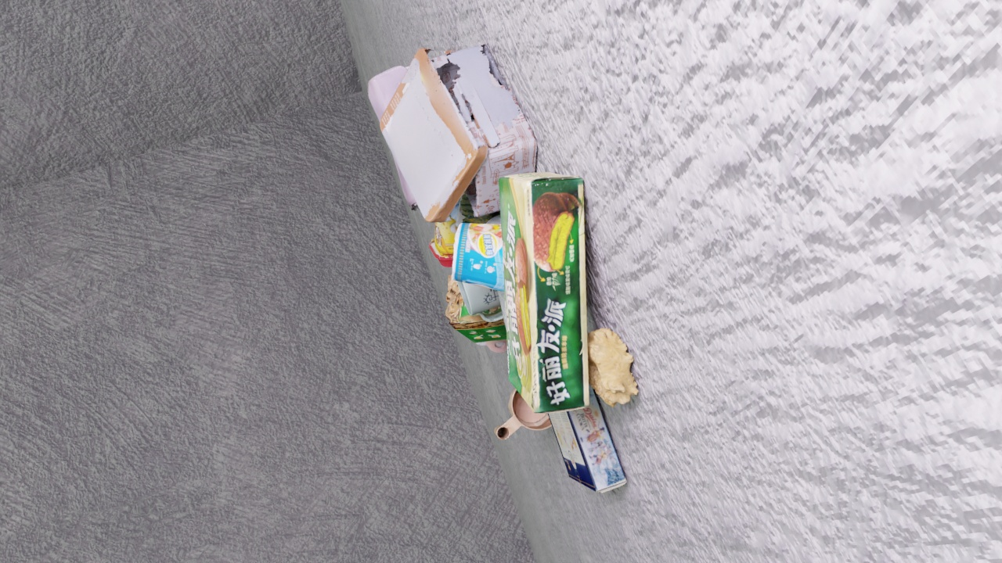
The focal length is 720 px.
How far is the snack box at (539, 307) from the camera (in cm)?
75.6
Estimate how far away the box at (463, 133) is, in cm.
87.0
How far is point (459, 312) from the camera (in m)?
1.163
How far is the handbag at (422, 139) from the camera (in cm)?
105.7
